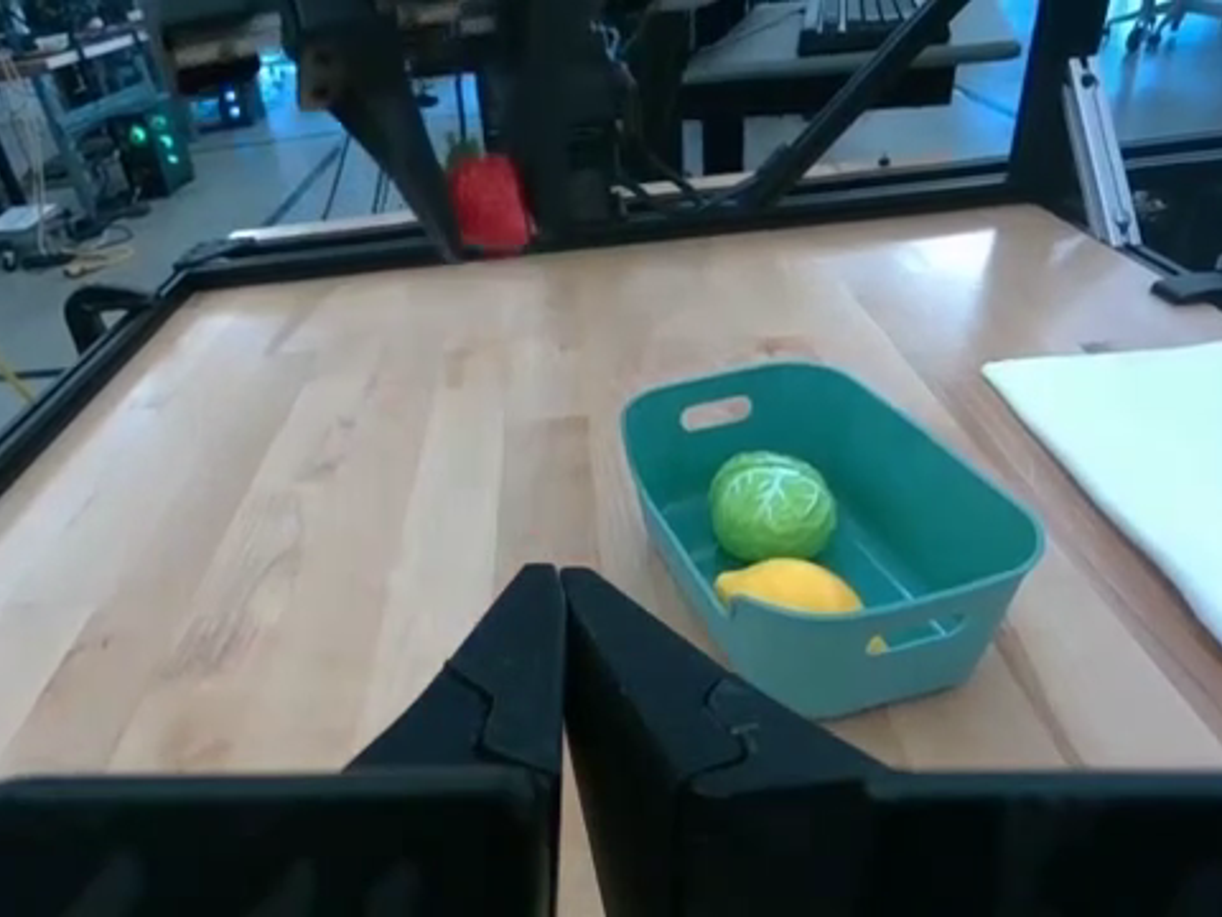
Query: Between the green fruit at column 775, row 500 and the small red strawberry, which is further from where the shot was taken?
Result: the green fruit
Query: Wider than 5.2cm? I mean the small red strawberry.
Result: nope
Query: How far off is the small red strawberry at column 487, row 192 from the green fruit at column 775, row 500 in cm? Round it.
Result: 16cm
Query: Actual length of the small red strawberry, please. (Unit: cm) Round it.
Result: 4cm
